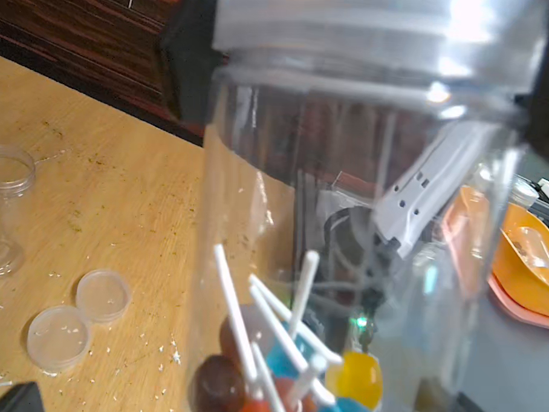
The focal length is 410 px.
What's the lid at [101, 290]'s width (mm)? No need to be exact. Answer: 55 mm
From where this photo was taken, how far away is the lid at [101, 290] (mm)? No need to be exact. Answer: 432 mm
